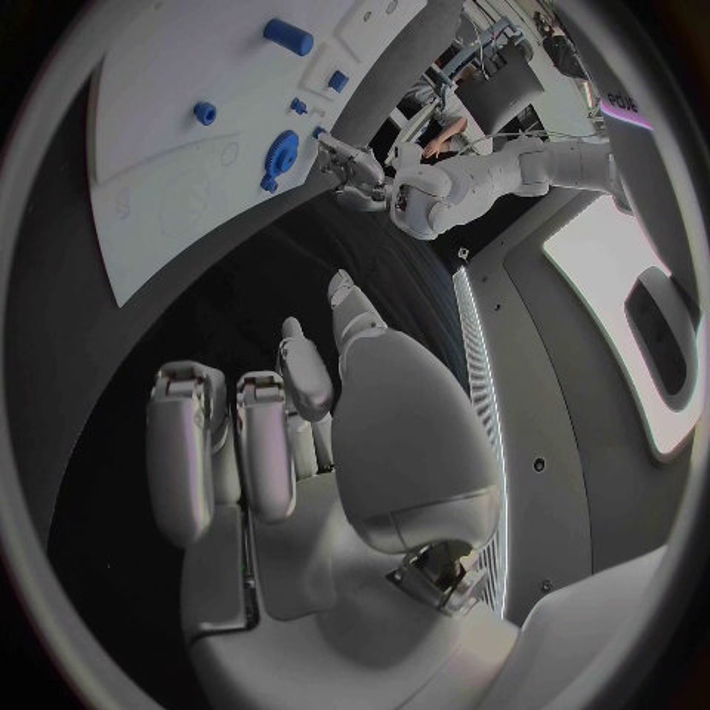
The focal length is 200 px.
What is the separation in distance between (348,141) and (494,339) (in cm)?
184.1

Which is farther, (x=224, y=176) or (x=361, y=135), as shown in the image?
(x=361, y=135)

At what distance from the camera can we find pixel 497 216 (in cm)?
214.5

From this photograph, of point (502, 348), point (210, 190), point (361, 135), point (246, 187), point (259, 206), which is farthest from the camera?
point (502, 348)

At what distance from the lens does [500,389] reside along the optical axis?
1.295 m

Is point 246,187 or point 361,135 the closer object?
point 246,187

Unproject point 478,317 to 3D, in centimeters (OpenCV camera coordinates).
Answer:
(142.4, -33.6, 191.8)

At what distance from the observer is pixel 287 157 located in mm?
211

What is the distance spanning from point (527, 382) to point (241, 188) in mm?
1762

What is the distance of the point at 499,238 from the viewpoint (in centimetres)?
222.3

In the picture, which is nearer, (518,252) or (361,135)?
(361,135)

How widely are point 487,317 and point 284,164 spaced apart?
2212mm

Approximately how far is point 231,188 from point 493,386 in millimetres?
1802

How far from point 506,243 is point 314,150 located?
9.721 ft

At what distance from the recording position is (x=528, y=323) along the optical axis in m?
1.324

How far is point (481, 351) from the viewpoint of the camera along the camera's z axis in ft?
5.469

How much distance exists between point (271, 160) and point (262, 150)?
0.063 feet

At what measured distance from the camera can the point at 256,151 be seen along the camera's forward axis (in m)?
0.174

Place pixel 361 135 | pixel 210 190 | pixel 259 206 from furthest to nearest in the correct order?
pixel 361 135 → pixel 259 206 → pixel 210 190

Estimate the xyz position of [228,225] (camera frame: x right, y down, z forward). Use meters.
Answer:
(-0.184, -0.158, 0.246)

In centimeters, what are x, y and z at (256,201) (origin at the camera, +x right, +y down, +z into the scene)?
(-14.4, -19.1, 25.5)

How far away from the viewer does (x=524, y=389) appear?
44.29 inches

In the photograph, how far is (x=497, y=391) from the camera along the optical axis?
4.310 ft
